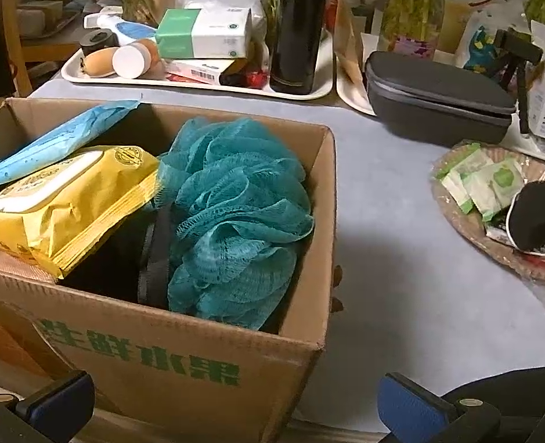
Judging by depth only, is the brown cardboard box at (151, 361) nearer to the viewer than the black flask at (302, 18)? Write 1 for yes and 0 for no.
1
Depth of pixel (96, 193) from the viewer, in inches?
8.4 inches
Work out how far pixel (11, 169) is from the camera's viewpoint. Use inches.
9.6 inches
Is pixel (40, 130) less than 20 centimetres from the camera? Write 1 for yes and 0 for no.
0
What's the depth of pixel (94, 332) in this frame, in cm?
19.5 centimetres
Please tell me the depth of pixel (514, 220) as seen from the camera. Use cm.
44.3 centimetres
